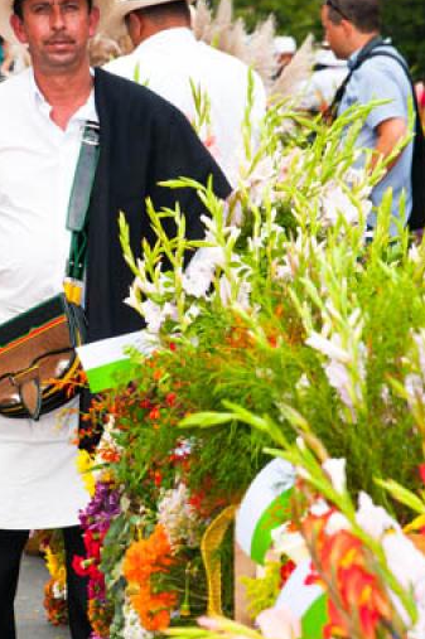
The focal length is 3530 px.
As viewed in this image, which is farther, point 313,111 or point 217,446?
point 313,111

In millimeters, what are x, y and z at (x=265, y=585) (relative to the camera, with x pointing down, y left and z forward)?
(414, -82, 5487)

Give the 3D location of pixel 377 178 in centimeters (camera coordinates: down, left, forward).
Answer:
(-34, -40, 848)

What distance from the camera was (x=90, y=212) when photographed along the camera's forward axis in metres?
9.54

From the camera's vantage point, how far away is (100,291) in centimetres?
947

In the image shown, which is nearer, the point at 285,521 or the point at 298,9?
the point at 285,521

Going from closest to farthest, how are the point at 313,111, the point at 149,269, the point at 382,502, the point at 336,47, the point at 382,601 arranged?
the point at 382,601 → the point at 382,502 → the point at 149,269 → the point at 336,47 → the point at 313,111

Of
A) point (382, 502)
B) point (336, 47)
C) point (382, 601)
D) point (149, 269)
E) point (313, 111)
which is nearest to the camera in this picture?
point (382, 601)

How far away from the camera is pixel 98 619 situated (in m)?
8.44

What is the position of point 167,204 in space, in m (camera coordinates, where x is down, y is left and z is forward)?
(-0.32, 0.12, 9.70)

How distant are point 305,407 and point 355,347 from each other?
1.19ft

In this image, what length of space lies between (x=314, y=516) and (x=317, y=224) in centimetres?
328

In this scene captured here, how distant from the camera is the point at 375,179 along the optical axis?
843 centimetres

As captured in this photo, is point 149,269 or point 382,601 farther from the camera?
point 149,269

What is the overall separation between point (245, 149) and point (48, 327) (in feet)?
2.92

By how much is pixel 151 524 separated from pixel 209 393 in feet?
3.35

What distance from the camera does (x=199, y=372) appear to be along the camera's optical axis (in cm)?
659

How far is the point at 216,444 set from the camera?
643cm

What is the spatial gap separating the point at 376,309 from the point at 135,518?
5.56ft

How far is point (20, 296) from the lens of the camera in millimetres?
9674

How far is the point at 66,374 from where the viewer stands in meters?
9.56

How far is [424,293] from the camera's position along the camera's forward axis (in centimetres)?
685

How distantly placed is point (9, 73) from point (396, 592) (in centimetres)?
1866
